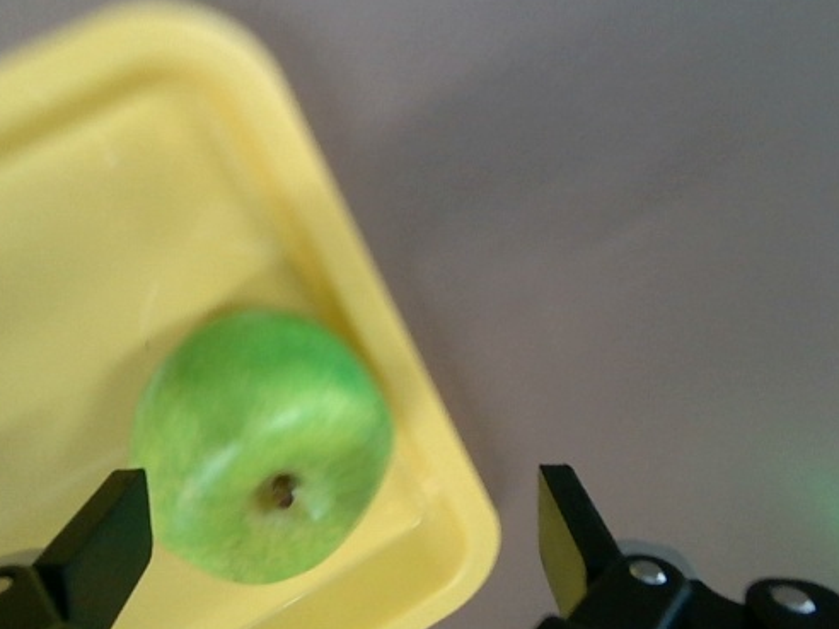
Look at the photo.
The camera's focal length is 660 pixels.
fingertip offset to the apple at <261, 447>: Left: 2.3 centimeters, up: 0.2 centimeters, forward: 1.5 centimeters.
